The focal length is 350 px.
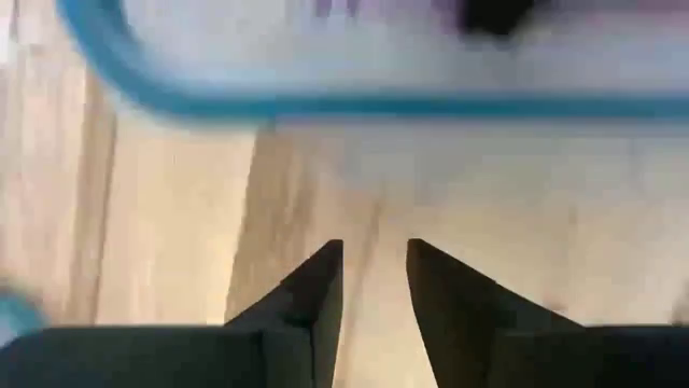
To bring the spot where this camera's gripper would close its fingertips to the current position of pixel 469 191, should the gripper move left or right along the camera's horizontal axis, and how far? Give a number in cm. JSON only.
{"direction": "right", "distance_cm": 4.3}

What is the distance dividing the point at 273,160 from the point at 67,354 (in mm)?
132

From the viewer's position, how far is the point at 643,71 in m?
0.138

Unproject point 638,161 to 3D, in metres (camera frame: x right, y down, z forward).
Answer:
(0.119, -0.015, 0.140)

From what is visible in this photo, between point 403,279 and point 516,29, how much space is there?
0.117m

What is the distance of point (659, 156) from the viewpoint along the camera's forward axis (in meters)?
0.139

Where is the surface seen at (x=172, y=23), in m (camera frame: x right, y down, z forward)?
(-0.084, -0.083, 0.165)

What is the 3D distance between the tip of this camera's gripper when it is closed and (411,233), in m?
0.050

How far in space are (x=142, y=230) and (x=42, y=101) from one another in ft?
0.279

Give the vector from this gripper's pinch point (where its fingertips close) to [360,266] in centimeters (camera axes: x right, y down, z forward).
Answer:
(-0.4, 1.2, 5.0)

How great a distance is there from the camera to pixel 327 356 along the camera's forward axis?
7.4 centimetres

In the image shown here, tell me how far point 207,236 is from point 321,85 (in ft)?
0.296

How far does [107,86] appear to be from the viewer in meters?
0.172

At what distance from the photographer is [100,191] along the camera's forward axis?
176 mm

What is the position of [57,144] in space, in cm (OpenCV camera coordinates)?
(-15.0, -2.7, 17.8)

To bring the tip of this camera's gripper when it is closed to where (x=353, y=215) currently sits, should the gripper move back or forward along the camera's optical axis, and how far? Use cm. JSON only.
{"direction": "forward", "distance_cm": 4.9}

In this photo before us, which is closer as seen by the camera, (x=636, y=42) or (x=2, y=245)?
(x=636, y=42)

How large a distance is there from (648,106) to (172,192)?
0.695 ft

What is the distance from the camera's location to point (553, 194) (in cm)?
14.6

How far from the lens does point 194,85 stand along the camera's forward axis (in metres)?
0.165

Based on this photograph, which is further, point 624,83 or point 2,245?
point 2,245

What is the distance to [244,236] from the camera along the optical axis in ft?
0.545

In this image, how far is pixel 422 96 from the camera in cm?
15.1

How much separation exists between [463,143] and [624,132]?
6.4 centimetres
